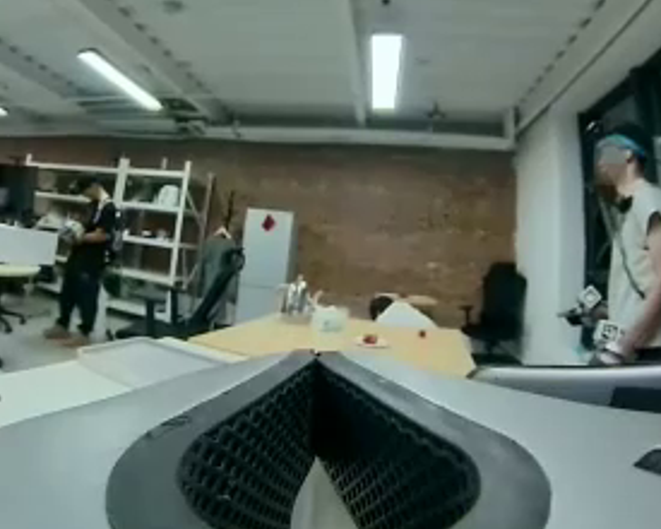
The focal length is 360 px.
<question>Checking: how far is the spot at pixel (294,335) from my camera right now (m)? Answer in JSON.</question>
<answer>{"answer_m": 1.61}</answer>
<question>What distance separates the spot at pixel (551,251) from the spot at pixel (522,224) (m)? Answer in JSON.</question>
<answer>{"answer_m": 0.81}</answer>
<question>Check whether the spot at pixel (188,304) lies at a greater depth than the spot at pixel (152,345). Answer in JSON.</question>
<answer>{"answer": true}</answer>
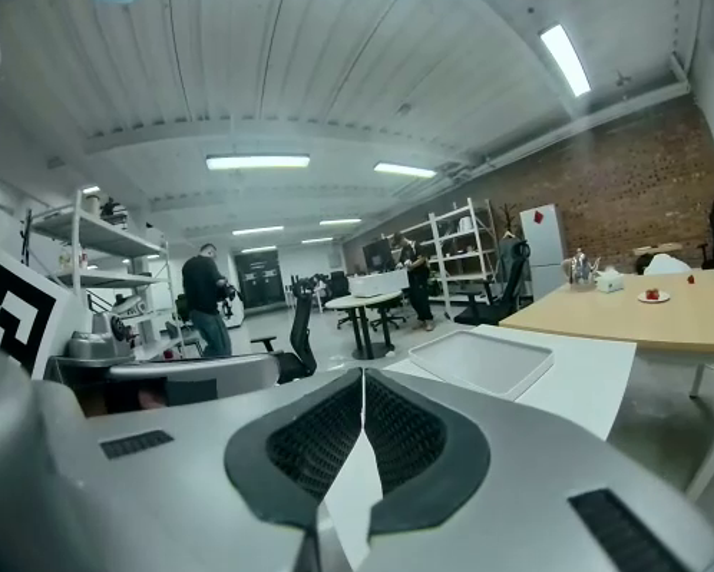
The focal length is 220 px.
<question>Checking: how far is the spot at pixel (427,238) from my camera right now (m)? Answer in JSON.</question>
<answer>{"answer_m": 5.00}</answer>
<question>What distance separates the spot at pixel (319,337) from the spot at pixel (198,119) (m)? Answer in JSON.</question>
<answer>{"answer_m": 3.64}</answer>
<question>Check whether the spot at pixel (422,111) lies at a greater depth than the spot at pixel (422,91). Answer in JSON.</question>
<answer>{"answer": true}</answer>
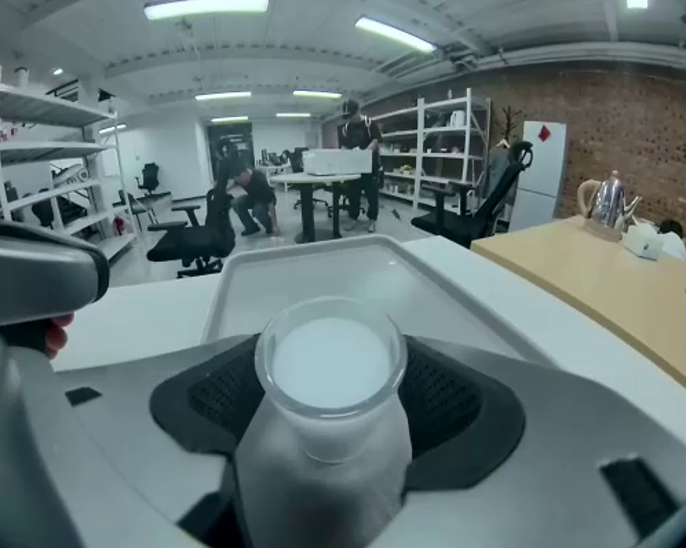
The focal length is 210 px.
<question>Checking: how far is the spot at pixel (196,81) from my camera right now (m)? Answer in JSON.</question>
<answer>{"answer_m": 2.53}</answer>
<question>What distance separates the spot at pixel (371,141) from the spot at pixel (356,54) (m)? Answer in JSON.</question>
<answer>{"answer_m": 2.38}</answer>
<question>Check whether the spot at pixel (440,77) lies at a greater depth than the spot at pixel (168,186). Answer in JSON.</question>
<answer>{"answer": false}</answer>
